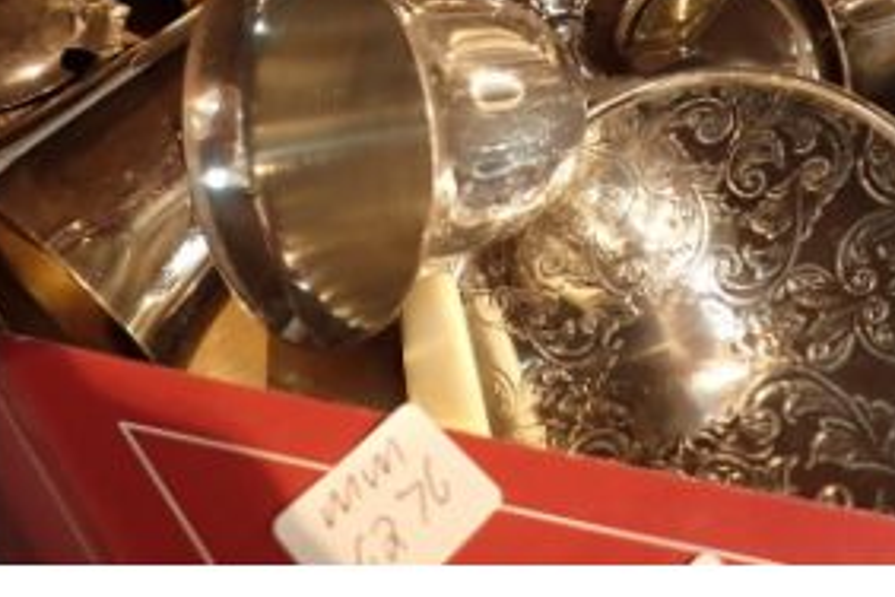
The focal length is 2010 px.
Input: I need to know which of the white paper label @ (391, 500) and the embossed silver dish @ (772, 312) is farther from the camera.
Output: The embossed silver dish
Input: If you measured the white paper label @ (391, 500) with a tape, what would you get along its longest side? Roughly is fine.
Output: Around 0.05 m
